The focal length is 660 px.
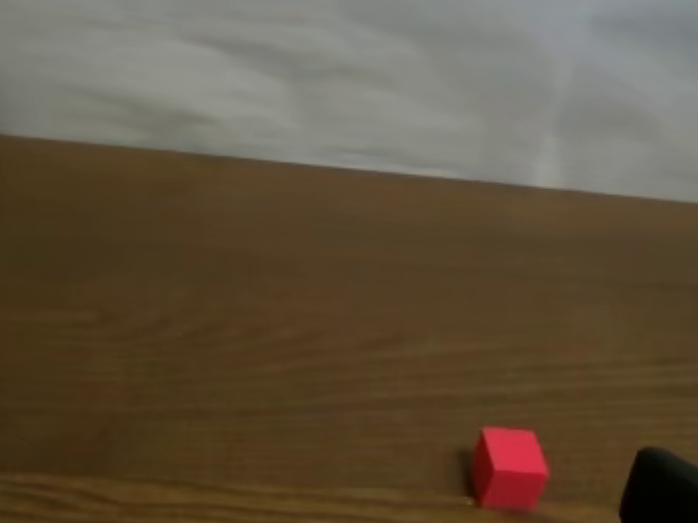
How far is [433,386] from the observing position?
0.388 meters

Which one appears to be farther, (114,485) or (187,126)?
(187,126)

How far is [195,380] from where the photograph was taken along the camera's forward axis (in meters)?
0.360

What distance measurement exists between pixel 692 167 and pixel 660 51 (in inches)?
5.17

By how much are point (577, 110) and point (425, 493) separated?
17.33 inches

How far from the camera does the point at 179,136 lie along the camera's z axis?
2.005 feet

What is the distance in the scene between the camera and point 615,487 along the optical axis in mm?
346

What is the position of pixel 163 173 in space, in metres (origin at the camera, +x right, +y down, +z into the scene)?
(-0.165, -0.078, 0.569)

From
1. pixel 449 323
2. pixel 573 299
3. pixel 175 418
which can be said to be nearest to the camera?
pixel 175 418

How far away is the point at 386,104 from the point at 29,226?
330 mm

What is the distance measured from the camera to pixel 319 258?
48.9cm

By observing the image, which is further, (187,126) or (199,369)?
(187,126)

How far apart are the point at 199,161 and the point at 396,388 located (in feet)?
1.055

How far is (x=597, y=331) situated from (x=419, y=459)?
19.3cm

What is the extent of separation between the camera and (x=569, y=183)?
0.674 m

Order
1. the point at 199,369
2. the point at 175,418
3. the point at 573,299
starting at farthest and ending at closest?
the point at 573,299
the point at 199,369
the point at 175,418

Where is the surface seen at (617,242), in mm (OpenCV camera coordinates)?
(234, -17, 591)

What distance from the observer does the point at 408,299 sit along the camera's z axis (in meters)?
0.462

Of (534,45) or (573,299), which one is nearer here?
(573,299)

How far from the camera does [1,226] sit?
45.8cm

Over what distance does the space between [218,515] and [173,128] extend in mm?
411

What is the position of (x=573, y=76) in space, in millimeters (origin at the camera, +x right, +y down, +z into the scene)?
(205, -171, 614)

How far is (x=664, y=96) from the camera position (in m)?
0.630
